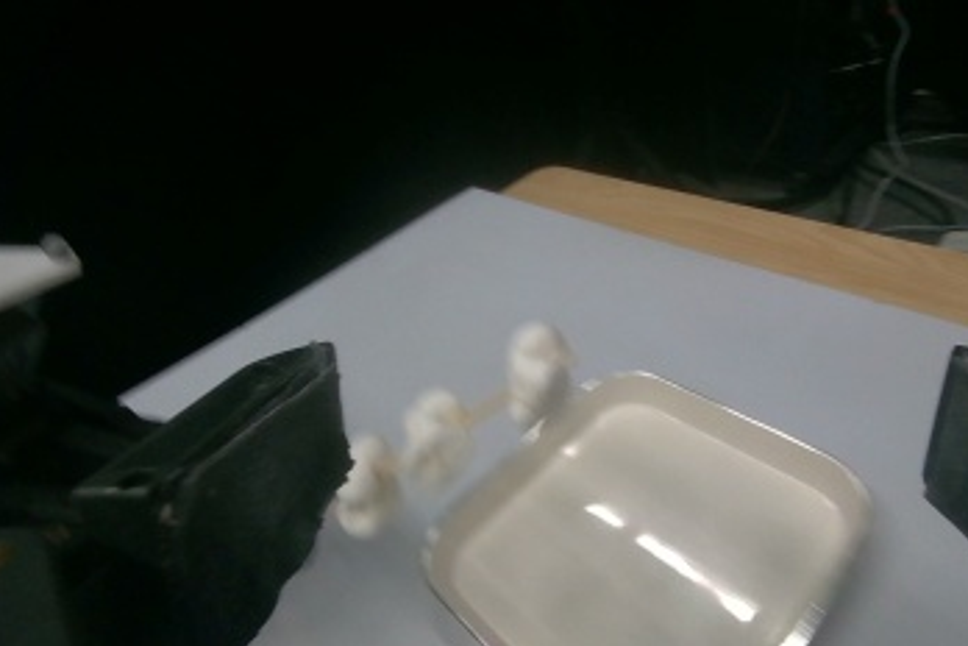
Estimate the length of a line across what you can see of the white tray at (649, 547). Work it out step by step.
Real span ≈ 15.1 cm
Edges: (491, 478), (814, 628)
Span in pixels = √((814 - 491)² + (628 - 478)²) = 356 px
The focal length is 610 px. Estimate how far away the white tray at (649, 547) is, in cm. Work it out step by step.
Depth = focal length · real span / span in pixels = 610 · 15.1 / 356 = 25.9 cm
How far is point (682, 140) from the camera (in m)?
1.526
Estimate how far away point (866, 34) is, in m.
1.516
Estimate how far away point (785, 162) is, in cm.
152.9
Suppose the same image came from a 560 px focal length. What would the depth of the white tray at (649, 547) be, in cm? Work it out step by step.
Depth = focal length · real span / span in pixels = 560 · 15.1 / 356 = 23.8 cm
